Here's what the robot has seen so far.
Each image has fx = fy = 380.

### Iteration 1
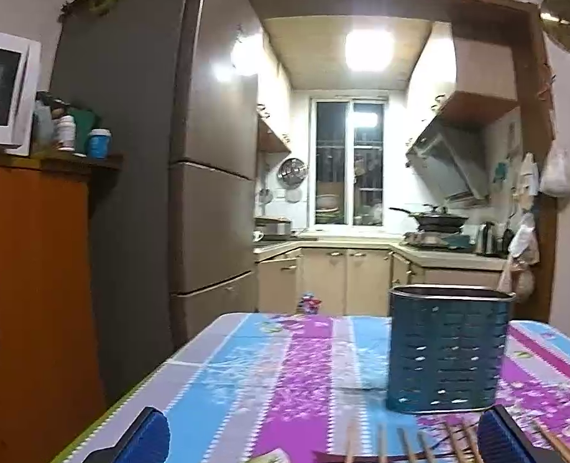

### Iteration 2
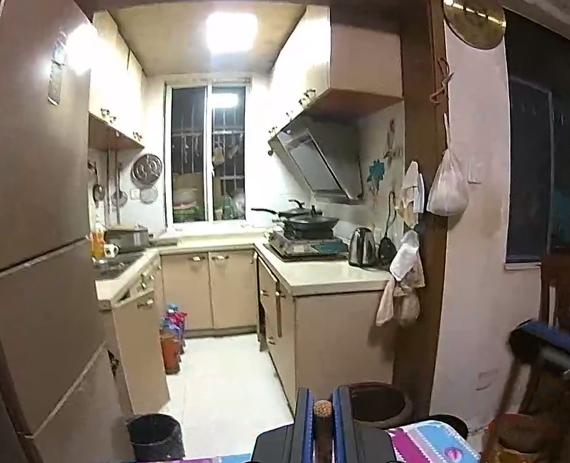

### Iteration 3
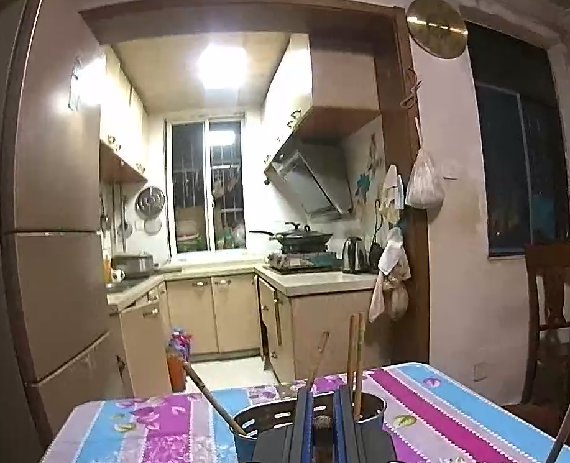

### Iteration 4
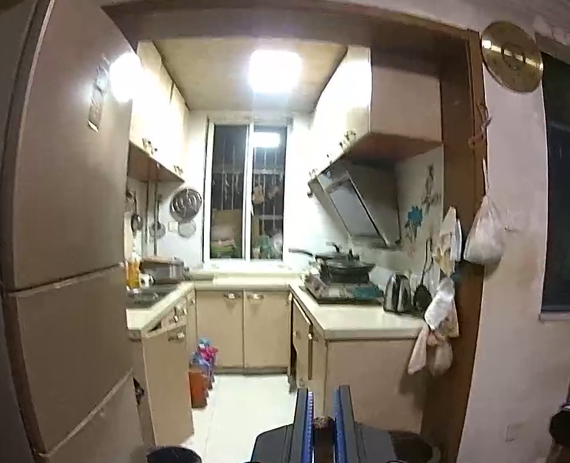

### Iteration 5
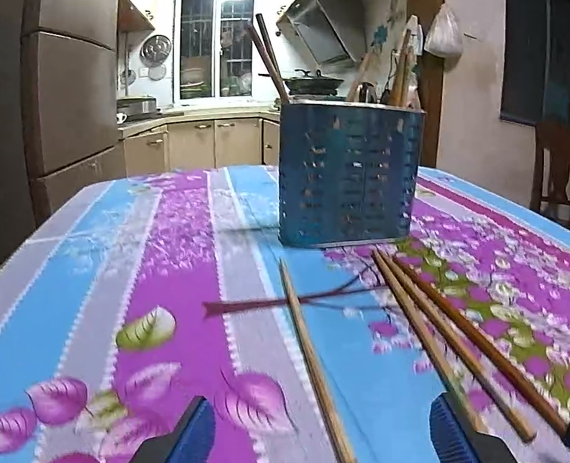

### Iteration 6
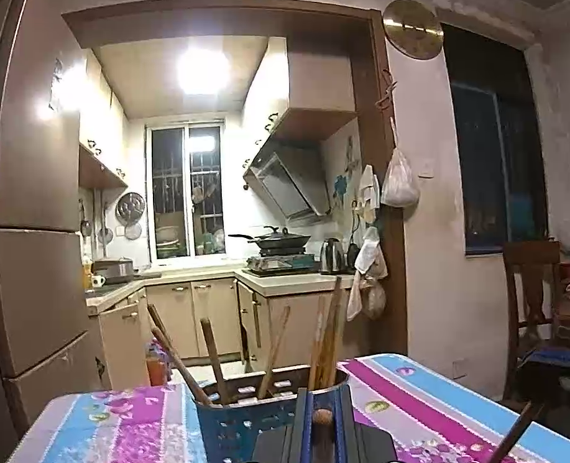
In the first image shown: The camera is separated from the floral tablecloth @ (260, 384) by 486 mm.
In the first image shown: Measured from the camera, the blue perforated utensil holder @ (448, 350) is 382 mm away.
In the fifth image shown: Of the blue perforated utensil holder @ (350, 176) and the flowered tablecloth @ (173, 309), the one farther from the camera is the blue perforated utensil holder.
